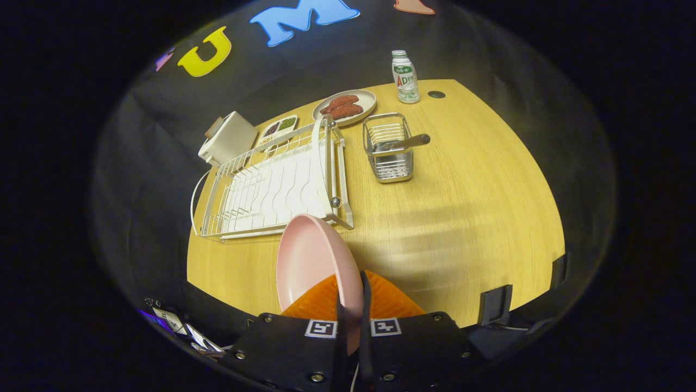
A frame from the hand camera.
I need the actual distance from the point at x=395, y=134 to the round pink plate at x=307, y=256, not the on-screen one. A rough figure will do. 32 cm
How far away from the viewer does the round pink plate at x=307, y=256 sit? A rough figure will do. 22 cm
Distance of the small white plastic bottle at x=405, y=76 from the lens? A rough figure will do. 32 cm
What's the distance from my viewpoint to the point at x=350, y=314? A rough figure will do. 9 cm
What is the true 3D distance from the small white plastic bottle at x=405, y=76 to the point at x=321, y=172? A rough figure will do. 37 cm
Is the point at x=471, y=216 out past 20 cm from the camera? yes
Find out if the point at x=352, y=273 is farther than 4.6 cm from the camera yes
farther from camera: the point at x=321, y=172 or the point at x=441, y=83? the point at x=441, y=83
